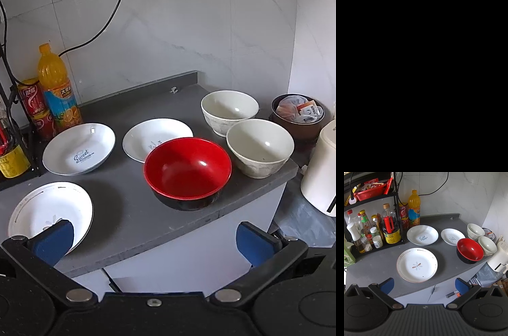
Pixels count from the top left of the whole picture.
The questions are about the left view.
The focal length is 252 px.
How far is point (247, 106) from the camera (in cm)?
63.4
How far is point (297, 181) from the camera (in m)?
0.784
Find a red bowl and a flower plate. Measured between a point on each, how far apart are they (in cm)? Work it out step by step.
Red bowl: at (187, 171), depth ≈ 53.1 cm
Flower plate: at (50, 209), depth ≈ 52.0 cm
Difference across the image ≈ 31.2 cm
Depth difference = 53.1 - 52.0 = 1.1 cm
Total distance = √(difference across the image² + depth difference²) = √(31.2² + 1.1²) = 31.2 cm
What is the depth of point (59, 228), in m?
0.113
